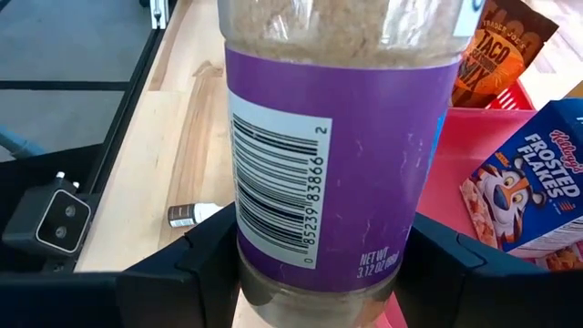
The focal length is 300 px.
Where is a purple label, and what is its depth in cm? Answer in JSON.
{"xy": [334, 126], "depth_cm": 5.0}
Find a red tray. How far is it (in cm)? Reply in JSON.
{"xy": [478, 128], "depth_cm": 28.3}
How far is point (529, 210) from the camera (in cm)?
20.8
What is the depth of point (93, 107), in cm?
141.2
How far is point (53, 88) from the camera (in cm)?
147.7
